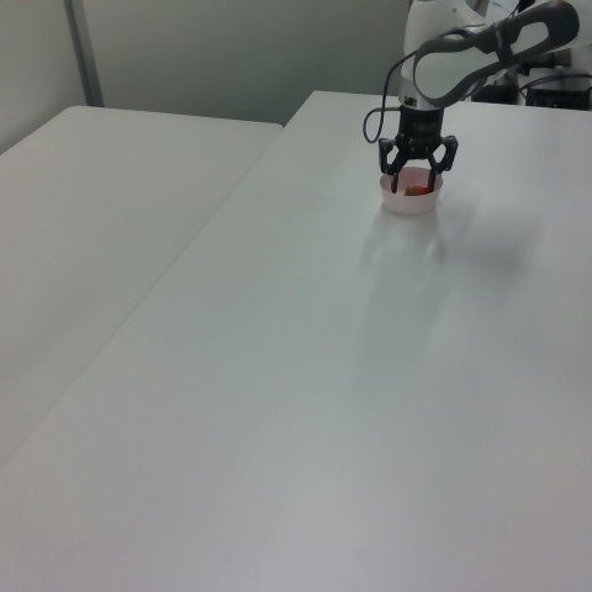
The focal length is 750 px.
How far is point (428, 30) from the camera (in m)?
1.189
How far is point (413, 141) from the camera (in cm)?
133.8
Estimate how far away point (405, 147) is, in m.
1.344
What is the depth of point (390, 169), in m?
1.375
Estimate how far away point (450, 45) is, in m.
1.093
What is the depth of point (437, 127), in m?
1.301
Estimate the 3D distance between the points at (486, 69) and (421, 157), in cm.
29.7
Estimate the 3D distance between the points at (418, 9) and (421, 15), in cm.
1.1
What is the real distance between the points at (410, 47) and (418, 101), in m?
0.090
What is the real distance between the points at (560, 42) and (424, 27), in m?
0.250
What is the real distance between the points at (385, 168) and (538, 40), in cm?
40.1
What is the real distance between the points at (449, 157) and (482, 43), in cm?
31.9
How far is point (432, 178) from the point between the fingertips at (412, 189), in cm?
4.4
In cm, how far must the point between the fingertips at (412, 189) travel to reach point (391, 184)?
4.6
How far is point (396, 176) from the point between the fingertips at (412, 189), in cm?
5.0
